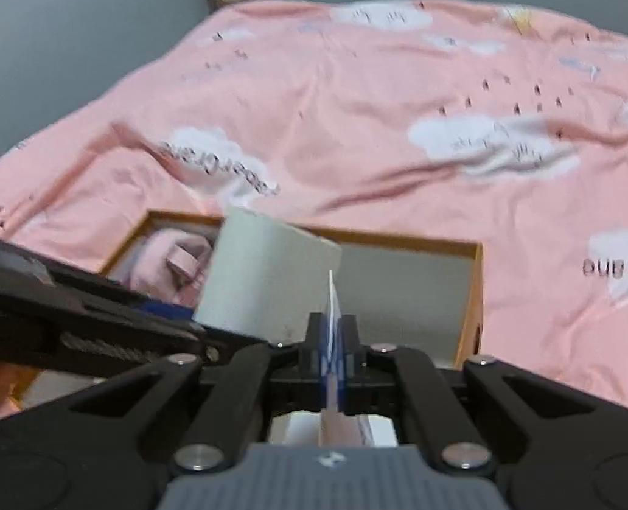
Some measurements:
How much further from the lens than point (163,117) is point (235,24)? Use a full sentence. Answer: The camera's distance to point (235,24) is greater than its distance to point (163,117) by 47.3cm.
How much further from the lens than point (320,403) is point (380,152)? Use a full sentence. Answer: The camera's distance to point (380,152) is greater than its distance to point (320,403) by 44.3cm.
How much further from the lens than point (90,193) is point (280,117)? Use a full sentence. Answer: The camera's distance to point (280,117) is greater than its distance to point (90,193) by 7.9cm.
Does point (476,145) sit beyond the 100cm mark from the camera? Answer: Nope.
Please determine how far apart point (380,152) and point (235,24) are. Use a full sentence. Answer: Measured in 3D, the distance from point (380,152) to point (235,24) is 74.5cm.
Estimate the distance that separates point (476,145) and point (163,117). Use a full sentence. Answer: Measured point to point, point (476,145) and point (163,117) are 41.7cm apart.
